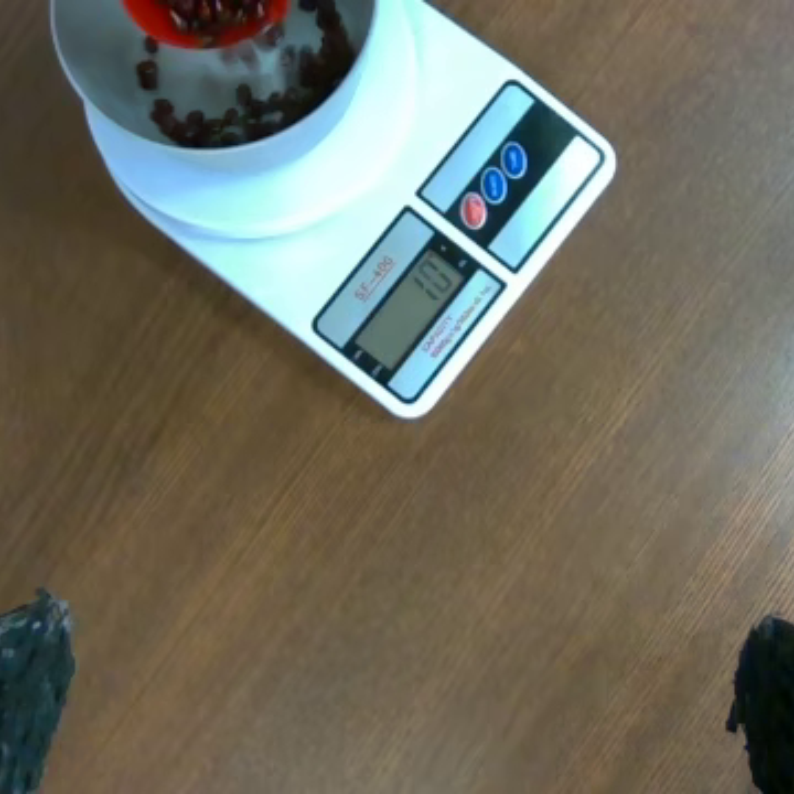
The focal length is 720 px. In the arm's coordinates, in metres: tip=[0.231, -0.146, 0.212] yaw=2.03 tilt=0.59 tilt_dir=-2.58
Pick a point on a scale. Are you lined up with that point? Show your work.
Scale: at (387, 221)
Going straight down, the gripper lands at: (446, 540)
Offset right in the picture: about -0.026 m
Offset up in the picture: about 0.137 m
Picture right, in the arm's axes = (cos(yaw), sin(yaw)) = (cos(2.03), sin(2.03)) = (-0.443, 0.896)
Picture up, in the arm's axes = (-sin(yaw), cos(yaw)) = (-0.896, -0.443)
Move = offset right * picture right + offset up * picture up = -0.026 * (-0.443, 0.896) + 0.137 * (-0.896, -0.443) = (-0.111, -0.084) m
Target = tip + move = (0.231, -0.146) + (-0.111, -0.084) = (0.120, -0.230) m
Length of the move = sqrt((-0.111)^2 + (-0.084)^2) = 0.139 m
Lined up (within 0.02 m)? 0.139 >= 0.02, so no
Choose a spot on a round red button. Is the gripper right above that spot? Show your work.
Round red button: at (470, 208)
Going straight down, the gripper lands at: (446, 540)
Offset right in the picture: about 0.011 m
Offset up in the picture: about 0.143 m
Picture right, in the arm's axes = (cos(yaw), sin(yaw)) = (cos(2.03), sin(2.03)) = (-0.443, 0.896)
Picture up, in the arm's axes = (-sin(yaw), cos(yaw)) = (-0.896, -0.443)
Move = offset right * picture right + offset up * picture up = 0.011 * (-0.443, 0.896) + 0.143 * (-0.896, -0.443) = (-0.133, -0.053) m
Target = tip + move = (0.231, -0.146) + (-0.133, -0.053) = (0.098, -0.199) m
Length of the move = sqrt((-0.133)^2 + (-0.053)^2) = 0.143 m
Lined up (within 0.02 m)? 0.143 >= 0.02, so no
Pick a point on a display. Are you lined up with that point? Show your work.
Display: at (417, 301)
Going straight down, the gripper lands at: (446, 540)
Offset right in the picture: about -0.012 m
Offset up in the picture: about 0.102 m
Picture right, in the arm's axes = (cos(yaw), sin(yaw)) = (cos(2.03), sin(2.03)) = (-0.443, 0.896)
Picture up, in the arm's axes = (-sin(yaw), cos(yaw)) = (-0.896, -0.443)
Move = offset right * picture right + offset up * picture up = -0.012 * (-0.443, 0.896) + 0.102 * (-0.896, -0.443) = (-0.086, -0.056) m
Target = tip + move = (0.231, -0.146) + (-0.086, -0.056) = (0.145, -0.202) m
Length of the move = sqrt((-0.086)^2 + (-0.056)^2) = 0.103 m
Lined up (within 0.02 m)? 0.103 >= 0.02, so no
